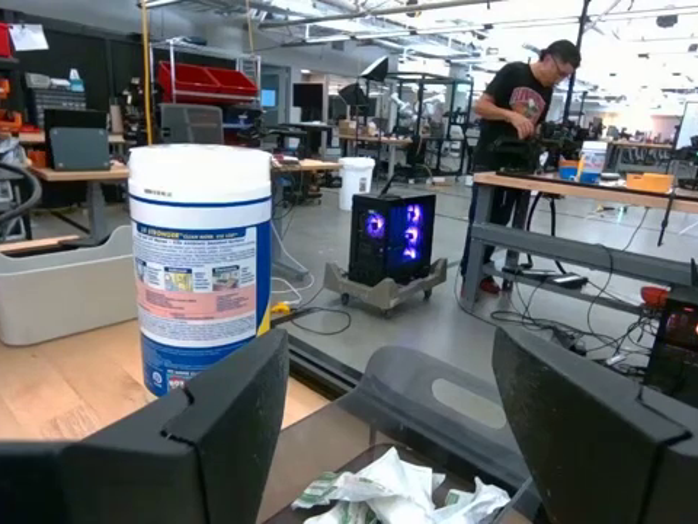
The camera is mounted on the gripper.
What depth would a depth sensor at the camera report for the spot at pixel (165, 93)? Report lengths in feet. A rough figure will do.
12
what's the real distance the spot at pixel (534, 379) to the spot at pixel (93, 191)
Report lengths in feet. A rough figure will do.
10
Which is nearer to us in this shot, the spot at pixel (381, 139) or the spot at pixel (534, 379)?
spot at pixel (534, 379)
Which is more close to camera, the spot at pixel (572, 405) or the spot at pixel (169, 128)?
spot at pixel (572, 405)
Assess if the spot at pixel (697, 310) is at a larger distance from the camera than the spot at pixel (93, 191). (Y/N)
N
